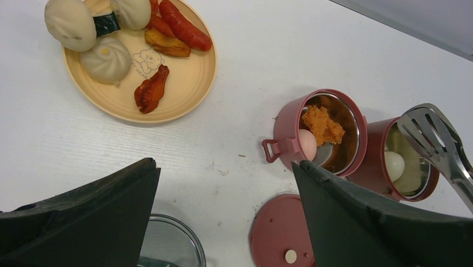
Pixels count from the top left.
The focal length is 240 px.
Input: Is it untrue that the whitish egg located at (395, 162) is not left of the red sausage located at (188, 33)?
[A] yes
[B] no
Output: B
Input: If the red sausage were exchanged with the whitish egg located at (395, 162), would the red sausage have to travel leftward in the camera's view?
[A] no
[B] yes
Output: A
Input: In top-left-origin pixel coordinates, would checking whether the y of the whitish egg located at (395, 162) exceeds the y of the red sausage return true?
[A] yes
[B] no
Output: A
